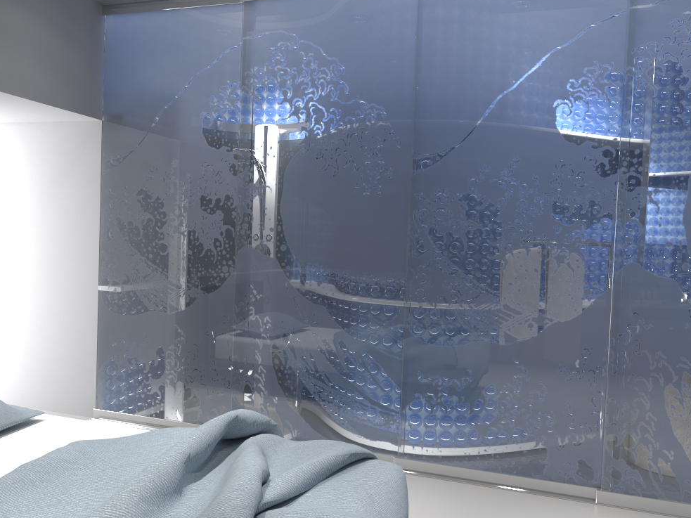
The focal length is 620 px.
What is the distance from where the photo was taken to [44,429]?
8.75 ft

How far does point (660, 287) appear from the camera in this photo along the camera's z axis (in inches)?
119

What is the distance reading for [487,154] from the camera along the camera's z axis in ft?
10.8

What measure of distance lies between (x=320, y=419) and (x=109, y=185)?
6.73 feet

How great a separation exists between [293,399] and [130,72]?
2.33 metres

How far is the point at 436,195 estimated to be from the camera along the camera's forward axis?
3.37 metres

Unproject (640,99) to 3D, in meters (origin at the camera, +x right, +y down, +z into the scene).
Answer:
(1.43, -0.77, 3.02)

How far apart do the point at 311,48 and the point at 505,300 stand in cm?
180

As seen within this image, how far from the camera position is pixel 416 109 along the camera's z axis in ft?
11.1

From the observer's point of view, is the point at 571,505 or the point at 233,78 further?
the point at 233,78

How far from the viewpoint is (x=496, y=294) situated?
10.8 feet

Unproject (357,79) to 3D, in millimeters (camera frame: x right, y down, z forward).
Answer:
(68, -1013, 3523)

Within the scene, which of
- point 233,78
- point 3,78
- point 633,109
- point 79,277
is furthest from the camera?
point 79,277

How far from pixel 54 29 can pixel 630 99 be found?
3233 millimetres

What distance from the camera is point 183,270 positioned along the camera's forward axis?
12.9 ft

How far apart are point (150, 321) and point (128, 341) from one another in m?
0.22

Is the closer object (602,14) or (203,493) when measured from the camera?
(203,493)

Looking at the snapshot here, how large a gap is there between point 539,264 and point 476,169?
598 mm

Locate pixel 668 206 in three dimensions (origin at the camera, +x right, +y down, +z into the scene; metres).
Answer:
(1.55, -0.25, 3.00)

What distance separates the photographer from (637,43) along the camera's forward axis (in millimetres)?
3021

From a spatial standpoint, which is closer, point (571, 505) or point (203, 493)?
point (203, 493)

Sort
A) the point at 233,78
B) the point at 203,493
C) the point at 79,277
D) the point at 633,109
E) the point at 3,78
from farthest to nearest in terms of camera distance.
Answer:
the point at 79,277, the point at 233,78, the point at 3,78, the point at 633,109, the point at 203,493

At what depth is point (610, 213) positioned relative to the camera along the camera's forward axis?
3.10 m
